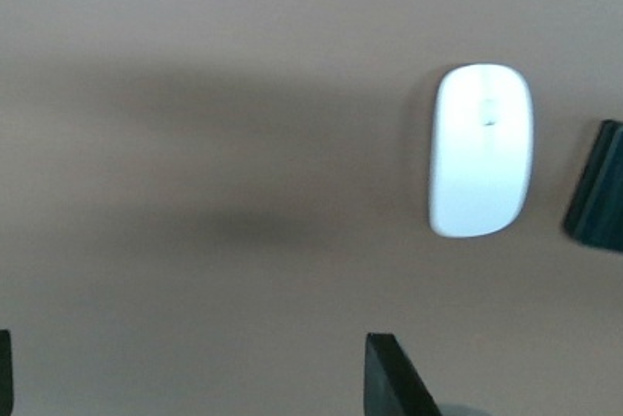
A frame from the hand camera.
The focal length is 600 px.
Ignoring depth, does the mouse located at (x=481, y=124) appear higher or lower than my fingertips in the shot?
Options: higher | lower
higher
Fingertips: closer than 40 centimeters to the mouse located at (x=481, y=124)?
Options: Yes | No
Yes
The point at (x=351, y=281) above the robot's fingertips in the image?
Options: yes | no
yes
